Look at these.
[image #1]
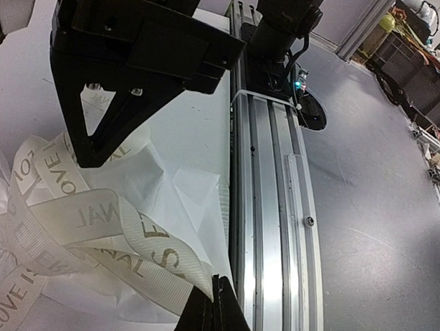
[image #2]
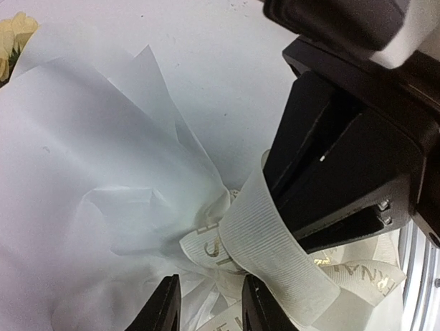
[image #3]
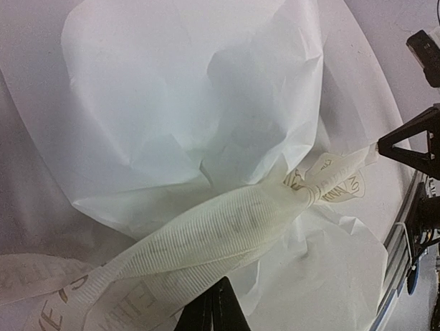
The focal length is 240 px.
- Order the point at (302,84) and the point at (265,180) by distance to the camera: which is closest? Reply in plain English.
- Pretty sure it's the point at (302,84).
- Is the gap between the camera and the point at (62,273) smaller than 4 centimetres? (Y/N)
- N
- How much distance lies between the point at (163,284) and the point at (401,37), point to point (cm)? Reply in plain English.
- It comes to 65.5 centimetres.
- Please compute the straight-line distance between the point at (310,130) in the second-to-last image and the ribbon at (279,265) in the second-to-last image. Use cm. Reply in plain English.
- Close to 4.6 centimetres.
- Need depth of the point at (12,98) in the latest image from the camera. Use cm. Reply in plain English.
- Looks like 9.5 centimetres.
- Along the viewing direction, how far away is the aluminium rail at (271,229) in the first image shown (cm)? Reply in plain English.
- 23.0 centimetres, roughly.
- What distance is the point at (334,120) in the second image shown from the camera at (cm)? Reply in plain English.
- I'd estimate 7.2 centimetres.
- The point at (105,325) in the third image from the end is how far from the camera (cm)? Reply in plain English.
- It's about 14.9 centimetres away.
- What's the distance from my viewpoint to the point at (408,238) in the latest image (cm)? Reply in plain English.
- The point at (408,238) in the latest image sits about 30.7 centimetres away.
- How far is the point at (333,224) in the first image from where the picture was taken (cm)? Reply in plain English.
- Its depth is about 25.7 centimetres.
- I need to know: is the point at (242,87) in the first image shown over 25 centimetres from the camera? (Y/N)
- Y
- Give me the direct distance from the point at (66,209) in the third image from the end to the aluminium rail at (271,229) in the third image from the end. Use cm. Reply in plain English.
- Approximately 18.4 centimetres.
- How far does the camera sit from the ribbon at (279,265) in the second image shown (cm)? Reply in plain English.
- 7.7 centimetres or so.
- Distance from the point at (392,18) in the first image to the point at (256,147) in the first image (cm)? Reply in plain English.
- Estimated: 58.1 centimetres.
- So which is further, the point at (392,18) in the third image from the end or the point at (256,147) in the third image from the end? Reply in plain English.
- The point at (392,18) in the third image from the end lies farther out.
